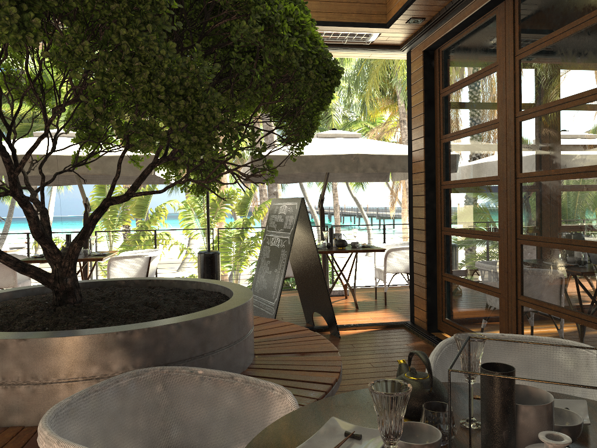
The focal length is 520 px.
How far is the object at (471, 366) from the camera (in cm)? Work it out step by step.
Edge pixels: (467, 332), (467, 428)
True size: about 24.5 cm
Apparent size = 428 - 332 = 96 px
Depth = focal length * true size / apparent size = 520 * 24.5 / 96 = 132.7 cm
